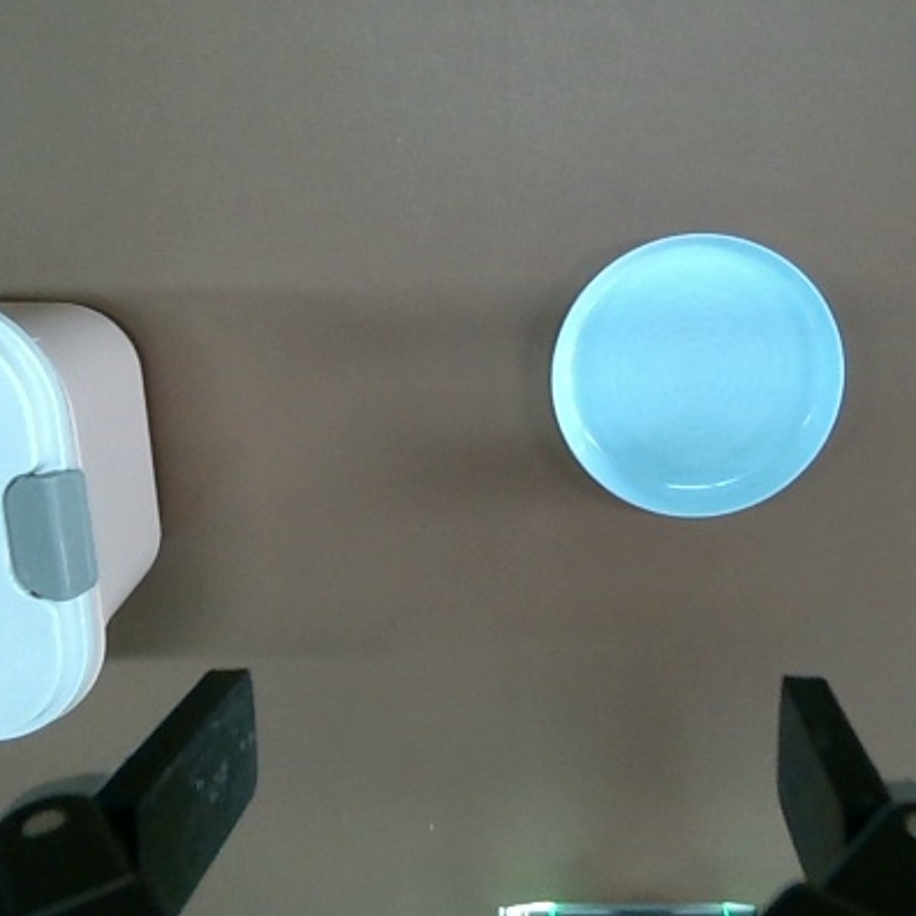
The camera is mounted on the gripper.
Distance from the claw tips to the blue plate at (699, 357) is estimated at 42.6 centimeters.
